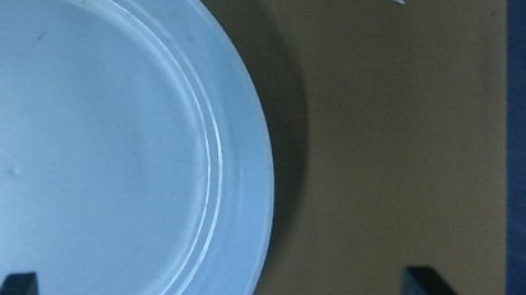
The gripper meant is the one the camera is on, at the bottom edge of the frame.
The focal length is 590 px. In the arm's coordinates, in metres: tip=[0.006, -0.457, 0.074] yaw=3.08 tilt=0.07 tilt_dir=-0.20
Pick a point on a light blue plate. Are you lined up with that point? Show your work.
Light blue plate: pixel (0, 95)
Going straight down, the gripper lands at: (217, 208)
Gap right in the picture ≈ -0.084 m
Gap up in the picture ≈ 0.044 m
Picture right, in the arm's axes = (cos(yaw), sin(yaw)) = (cos(3.08), sin(3.08)) = (-0.998, 0.062)
Picture up, in the arm's axes = (-sin(yaw), cos(yaw)) = (-0.062, -0.998)
Move = gap right · picture right + gap up · picture up = -0.084 · (-0.998, 0.062) + 0.044 · (-0.062, -0.998) = (0.081, -0.049) m
Goal = tip + move = (0.006, -0.457) + (0.081, -0.049) = (0.087, -0.506) m
Length of the move = √(0.081² + (-0.049)²) = 0.095 m
Lined up (within 0.02 m)? 0.095 ≥ 0.02, so no
